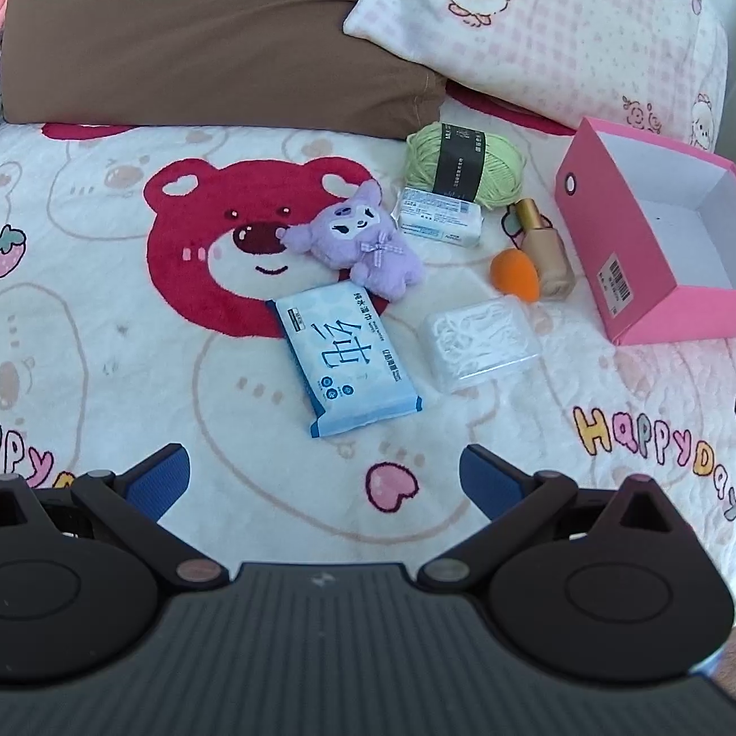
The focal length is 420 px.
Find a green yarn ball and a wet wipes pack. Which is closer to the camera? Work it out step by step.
Green yarn ball: pixel (503, 162), depth ≈ 33.9 cm
Wet wipes pack: pixel (355, 379), depth ≈ 30.0 cm
Compare the depths: 30.0 < 33.9
Closer to the camera: wet wipes pack
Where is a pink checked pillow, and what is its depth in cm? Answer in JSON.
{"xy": [623, 70], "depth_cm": 37.0}
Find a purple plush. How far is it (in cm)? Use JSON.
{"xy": [352, 234], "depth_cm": 33.9}
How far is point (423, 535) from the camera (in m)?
0.27
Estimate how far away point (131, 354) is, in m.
0.33
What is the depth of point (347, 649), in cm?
4.5
